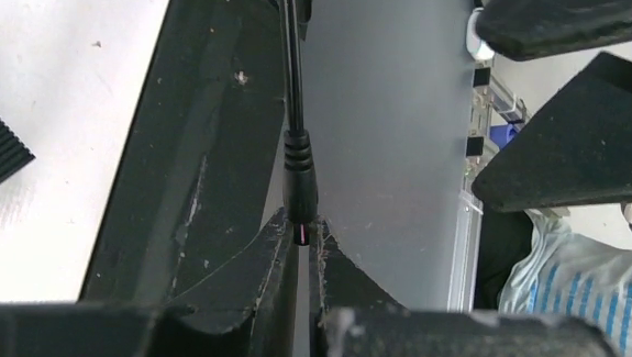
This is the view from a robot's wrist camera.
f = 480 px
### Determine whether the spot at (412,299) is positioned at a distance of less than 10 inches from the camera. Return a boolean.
False

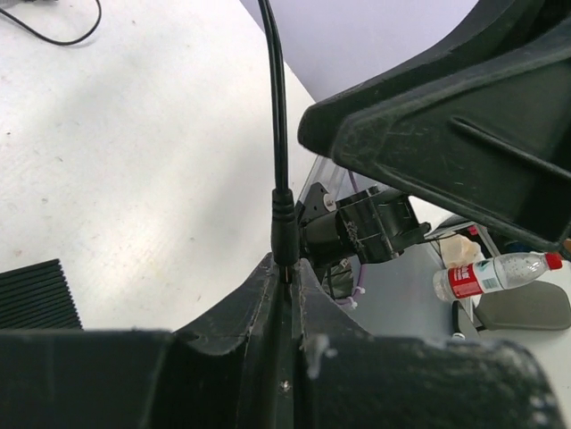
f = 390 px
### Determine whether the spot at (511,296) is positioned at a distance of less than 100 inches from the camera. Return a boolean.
True

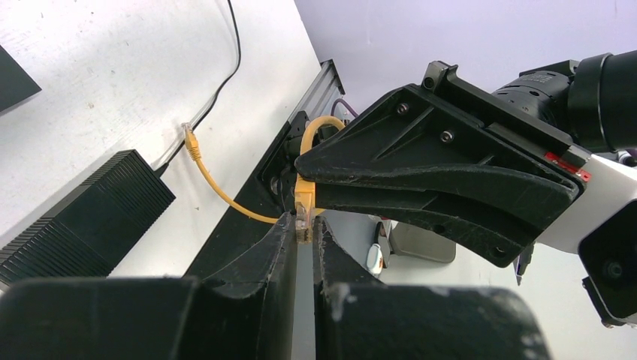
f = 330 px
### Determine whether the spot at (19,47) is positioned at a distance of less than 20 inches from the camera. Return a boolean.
True

